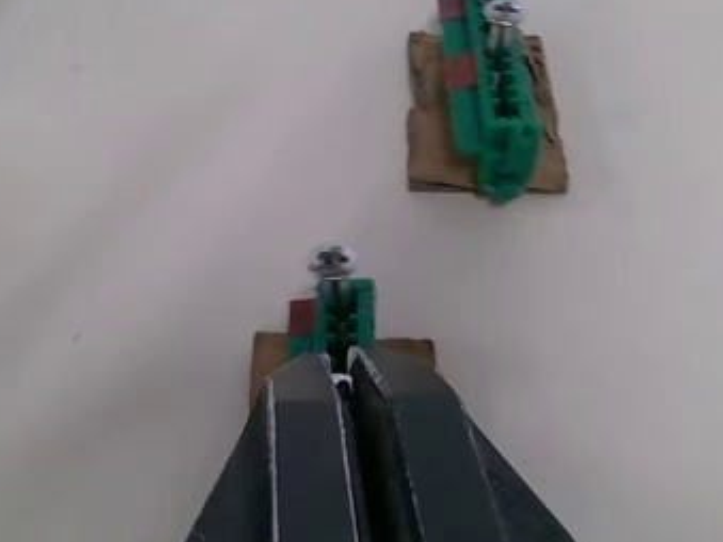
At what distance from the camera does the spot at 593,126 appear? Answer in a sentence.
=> I'd estimate 0.164 m.
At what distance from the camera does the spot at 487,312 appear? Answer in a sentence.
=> I'd estimate 0.138 m.
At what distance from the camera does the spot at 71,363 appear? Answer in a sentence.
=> I'd estimate 0.127 m.
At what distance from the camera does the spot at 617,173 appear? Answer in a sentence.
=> I'd estimate 0.157 m.
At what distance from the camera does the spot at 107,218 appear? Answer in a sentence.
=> I'd estimate 0.145 m.
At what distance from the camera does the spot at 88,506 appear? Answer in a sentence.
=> I'd estimate 0.113 m.
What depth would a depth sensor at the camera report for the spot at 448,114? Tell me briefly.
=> Roughly 0.158 m from the viewpoint.
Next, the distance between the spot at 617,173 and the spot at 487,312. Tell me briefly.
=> 0.040 m or so.
